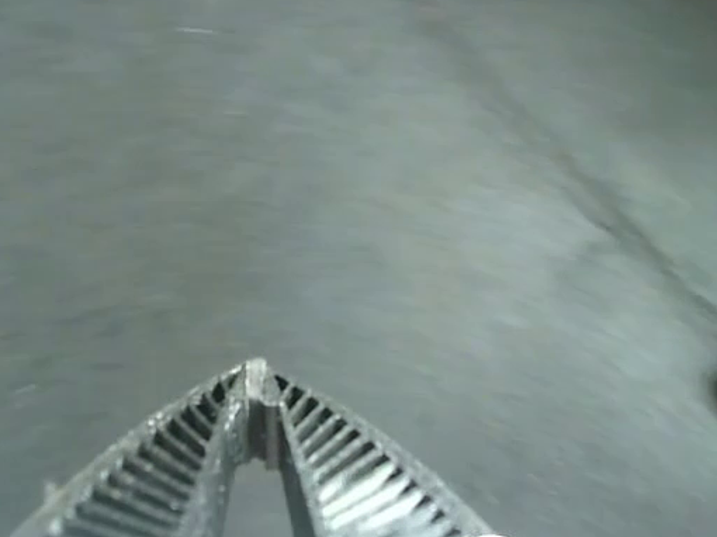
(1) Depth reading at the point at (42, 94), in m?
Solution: 0.180
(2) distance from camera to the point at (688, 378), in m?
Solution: 0.191
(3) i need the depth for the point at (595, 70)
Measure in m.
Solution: 0.229
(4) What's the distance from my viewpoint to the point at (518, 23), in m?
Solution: 0.230
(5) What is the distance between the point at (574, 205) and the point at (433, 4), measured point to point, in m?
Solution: 0.085
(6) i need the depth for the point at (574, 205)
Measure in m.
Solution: 0.206
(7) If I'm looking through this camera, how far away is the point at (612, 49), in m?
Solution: 0.234
